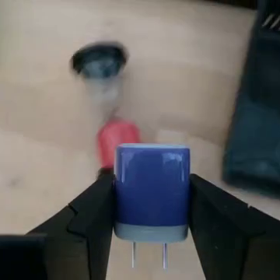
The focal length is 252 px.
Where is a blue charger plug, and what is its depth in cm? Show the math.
Pixel: (151, 187)
Opposite edges: (116, 206), (188, 206)
Span in the image = 188 − 116 = 72 px
Actual span ≈ 2.6 cm
Distance = focal length × actual span ÷ span in the image = 252 × 2.6 ÷ 72 = 9.1 cm
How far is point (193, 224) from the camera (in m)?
0.092
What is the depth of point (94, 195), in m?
0.082
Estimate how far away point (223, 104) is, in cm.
21.7
